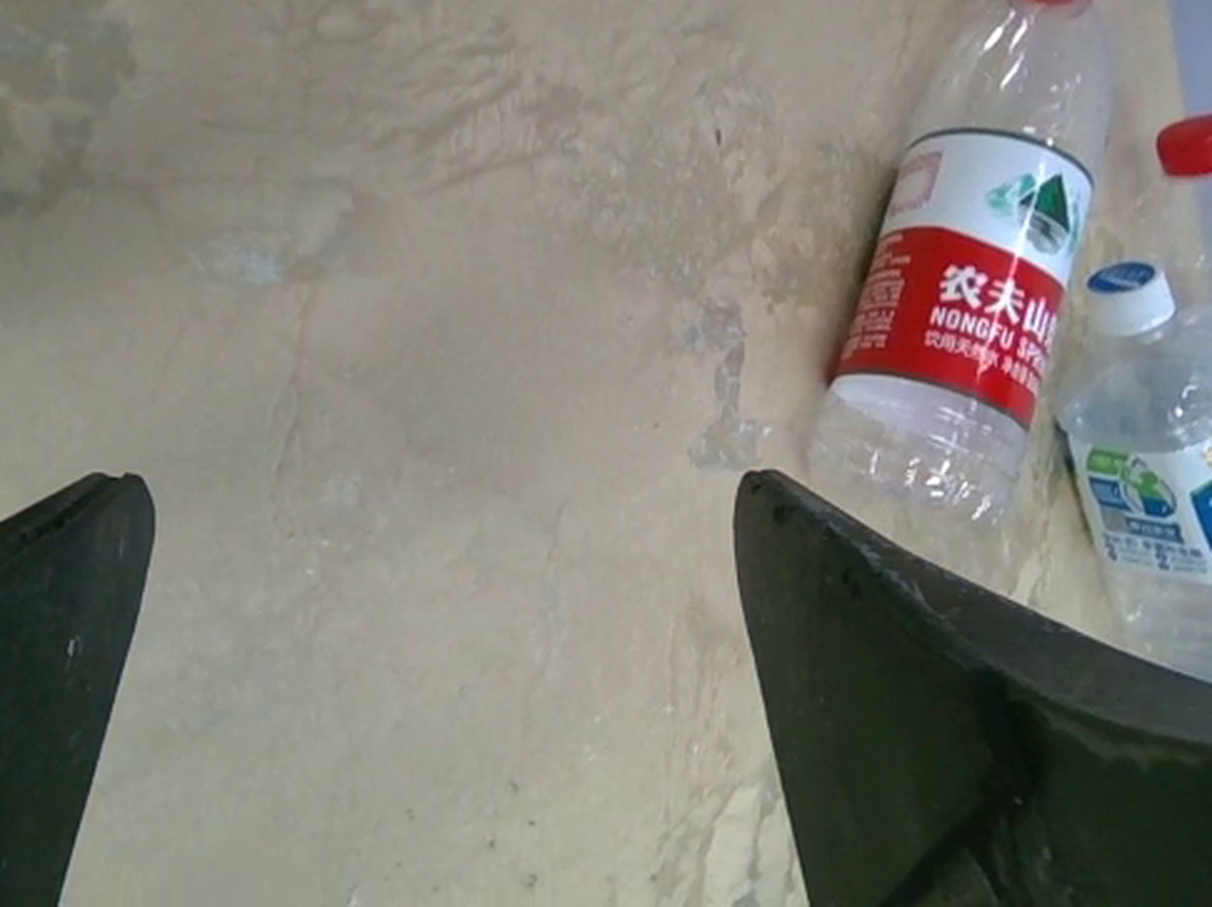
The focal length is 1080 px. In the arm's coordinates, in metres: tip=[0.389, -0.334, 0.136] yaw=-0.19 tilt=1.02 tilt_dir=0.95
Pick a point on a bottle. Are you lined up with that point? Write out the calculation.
Bottle: at (1158, 396)
Where the gripper would land, going straight down: (163, 438)
Gap right in the image ≈ 0.384 m
Gap up in the image ≈ 0.007 m
Image right, in the arm's axes = (cos(yaw), sin(yaw)) = (cos(-0.19), sin(-0.19)) = (0.982, -0.189)
Image up, in the arm's axes = (-sin(yaw), cos(yaw)) = (0.189, 0.982)
Move = gap right * image right + gap up * image up = 0.384 * (0.982, -0.189) + 0.007 * (0.189, 0.982) = (0.378, -0.066) m
New position = tip + move = (0.389, -0.334) + (0.378, -0.066) = (0.767, -0.400) m
Length of the move = sqrt(0.378^2 + (-0.066)^2) = 0.384 m
Lined up (within 0.02 m)? 0.384 >= 0.02, so no
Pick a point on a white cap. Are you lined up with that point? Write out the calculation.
White cap: at (1135, 301)
Where the gripper would land, going straight down: (163, 438)
Gap right in the image ≈ 0.366 m
Gap up in the image ≈ 0.044 m
Image right, in the arm's axes = (cos(yaw), sin(yaw)) = (cos(-0.19), sin(-0.19)) = (0.982, -0.189)
Image up, in the arm's axes = (-sin(yaw), cos(yaw)) = (0.189, 0.982)
Move = gap right * image right + gap up * image up = 0.366 * (0.982, -0.189) + 0.044 * (0.189, 0.982) = (0.368, -0.026) m
New position = tip + move = (0.389, -0.334) + (0.368, -0.026) = (0.757, -0.360) m
Length of the move = sqrt(0.368^2 + (-0.026)^2) = 0.369 m
Lined up (within 0.02 m)? 0.369 >= 0.02, so no
